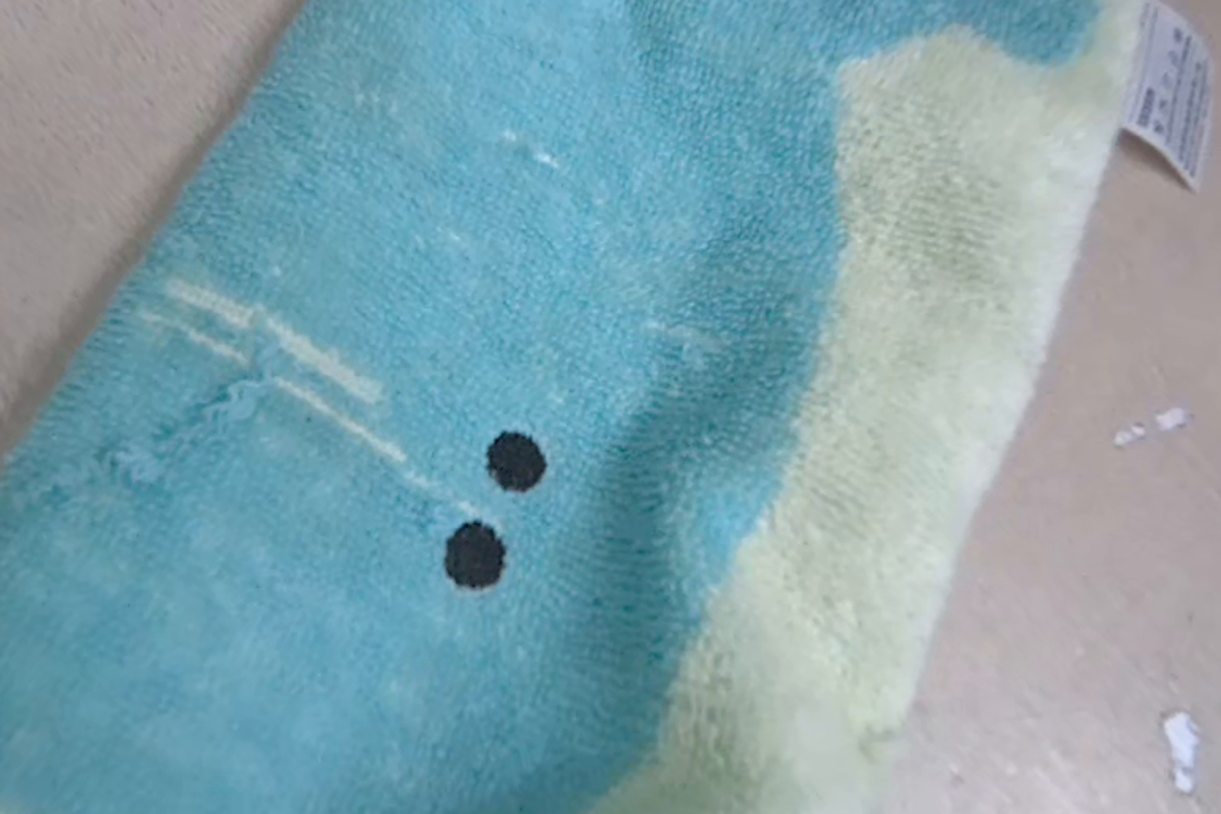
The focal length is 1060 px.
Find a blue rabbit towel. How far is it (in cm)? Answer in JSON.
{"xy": [391, 696], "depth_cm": 13.9}
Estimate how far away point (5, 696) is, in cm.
12.7
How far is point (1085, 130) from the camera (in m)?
0.189
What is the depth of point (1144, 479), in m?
0.183
